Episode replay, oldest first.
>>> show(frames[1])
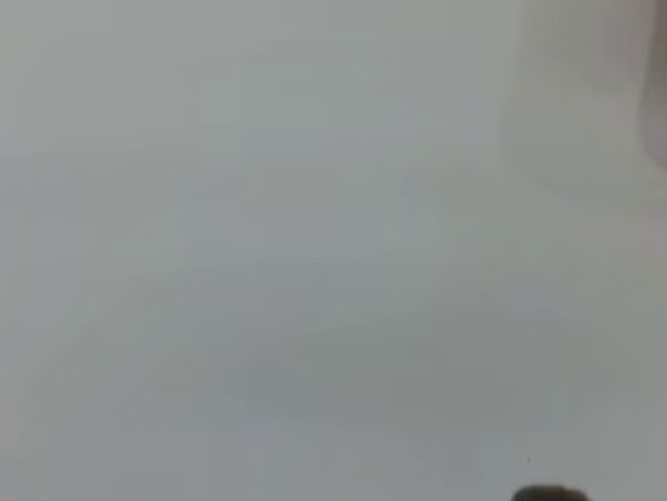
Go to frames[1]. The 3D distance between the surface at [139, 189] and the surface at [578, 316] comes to 7.7 in.
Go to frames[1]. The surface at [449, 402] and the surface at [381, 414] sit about 1.1 in from each other.
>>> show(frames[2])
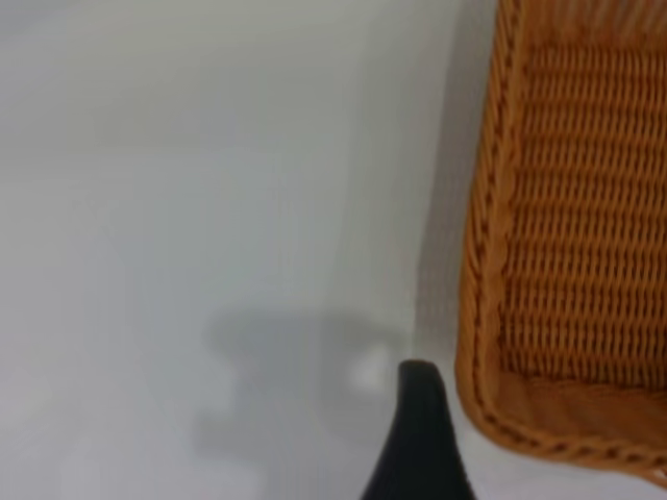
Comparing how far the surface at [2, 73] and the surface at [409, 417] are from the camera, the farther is the surface at [2, 73].
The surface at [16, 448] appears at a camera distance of 15.4 in.
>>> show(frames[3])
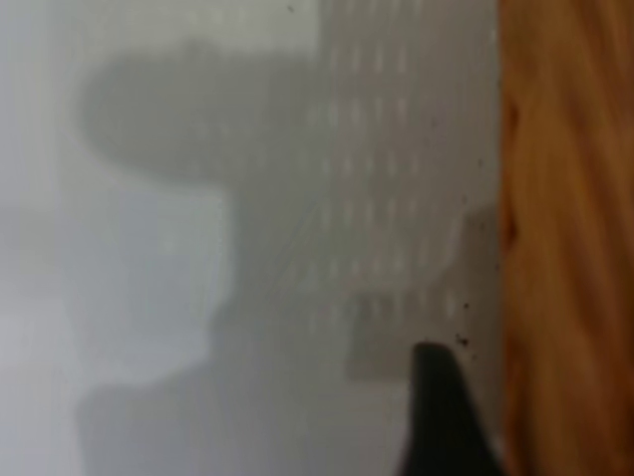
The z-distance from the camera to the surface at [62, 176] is 5.9 in.
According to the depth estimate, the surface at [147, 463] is 6.2 in from the camera.
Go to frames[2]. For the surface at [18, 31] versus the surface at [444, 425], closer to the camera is the surface at [444, 425].
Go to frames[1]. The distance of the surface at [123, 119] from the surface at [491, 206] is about 6.6 in.
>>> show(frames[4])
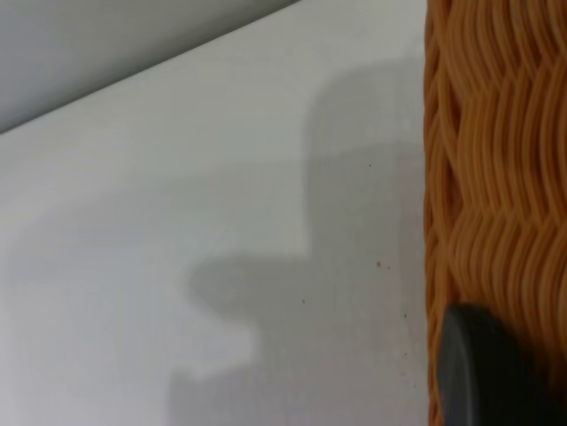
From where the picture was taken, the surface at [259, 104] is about 12.5 in away.
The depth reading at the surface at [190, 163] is 12.2 in.
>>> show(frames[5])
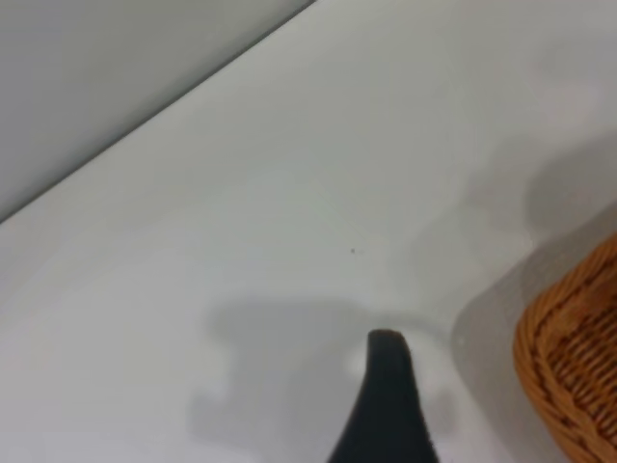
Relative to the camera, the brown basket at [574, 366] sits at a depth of 13.6 in.
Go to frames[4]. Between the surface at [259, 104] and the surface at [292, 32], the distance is 2.0 in.
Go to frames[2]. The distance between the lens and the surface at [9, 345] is 15.8 in.
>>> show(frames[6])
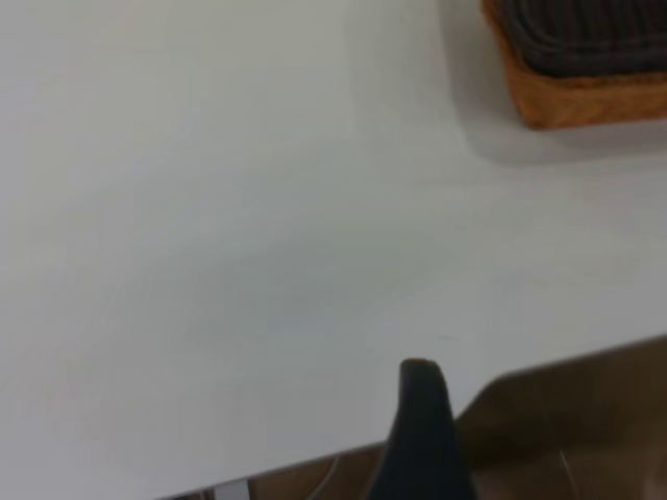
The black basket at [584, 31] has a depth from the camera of 18.0 in.
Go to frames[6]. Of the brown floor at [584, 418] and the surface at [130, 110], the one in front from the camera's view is the surface at [130, 110].
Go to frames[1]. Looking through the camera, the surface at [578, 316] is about 20.3 in away.
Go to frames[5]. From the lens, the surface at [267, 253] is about 15.5 in away.
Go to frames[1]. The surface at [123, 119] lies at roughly 22.6 in from the camera.
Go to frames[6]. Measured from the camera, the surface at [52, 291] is 19.7 in away.
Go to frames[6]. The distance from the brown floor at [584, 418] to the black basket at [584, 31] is 38.7 in.
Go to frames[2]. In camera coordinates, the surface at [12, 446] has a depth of 15.5 in.
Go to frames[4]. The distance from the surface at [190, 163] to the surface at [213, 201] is 1.0 in.
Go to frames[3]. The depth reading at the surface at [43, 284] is 5.9 in.
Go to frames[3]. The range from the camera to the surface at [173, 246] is 6.1 in.
